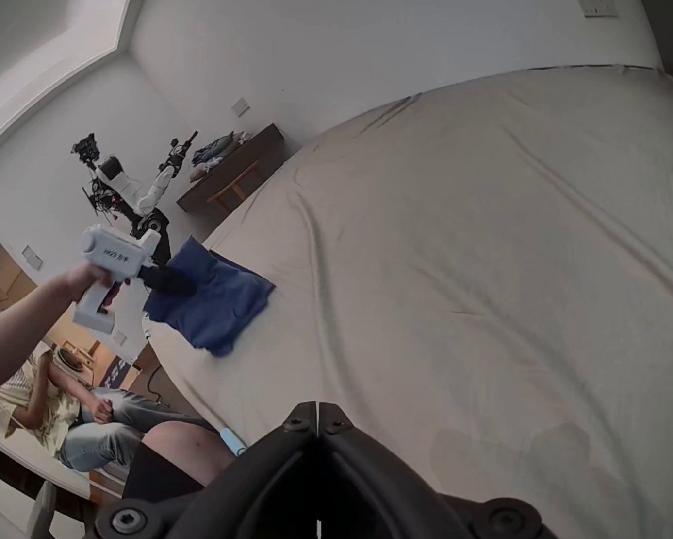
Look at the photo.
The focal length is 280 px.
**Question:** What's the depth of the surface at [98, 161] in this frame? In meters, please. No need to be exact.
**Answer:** Roughly 1.24 meters.

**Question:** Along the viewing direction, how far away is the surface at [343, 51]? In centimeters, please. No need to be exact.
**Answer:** Roughly 114 centimeters.

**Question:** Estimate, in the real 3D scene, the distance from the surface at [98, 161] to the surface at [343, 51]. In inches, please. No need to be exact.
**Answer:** Roughly 64 inches.

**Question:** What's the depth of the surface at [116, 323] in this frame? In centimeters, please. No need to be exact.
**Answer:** Roughly 175 centimeters.

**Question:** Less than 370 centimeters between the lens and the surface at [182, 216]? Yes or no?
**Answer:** Yes.

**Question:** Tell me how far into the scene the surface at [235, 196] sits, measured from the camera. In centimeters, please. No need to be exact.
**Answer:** Roughly 172 centimeters.

